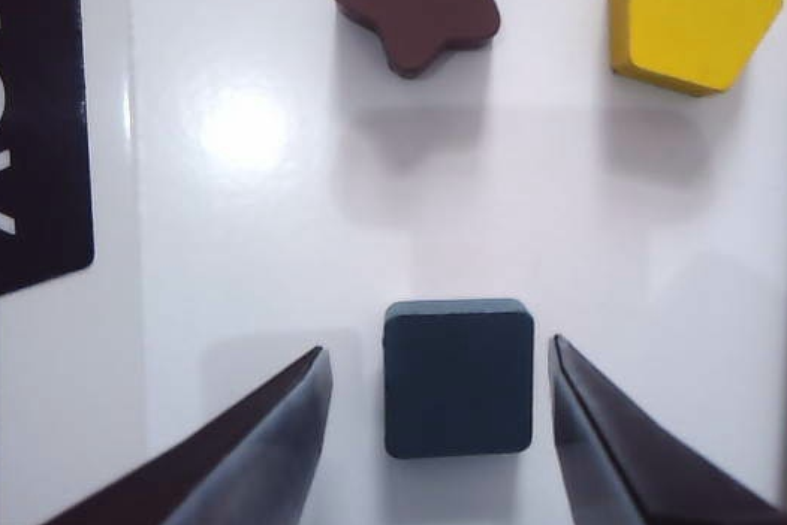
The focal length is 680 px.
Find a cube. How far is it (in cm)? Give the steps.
Position in the image: (457, 377)
Edge pixels: (457, 299), (457, 455)
Size in pixels = 455 - 299 = 156 px
Physical size ≈ 3.5 cm
Distance from the camera = focal length × physical size / size in pixels = 680 × 3.5 / 156 = 15.3 cm
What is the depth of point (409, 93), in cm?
15.8
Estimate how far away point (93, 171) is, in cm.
15.2
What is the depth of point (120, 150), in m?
0.152
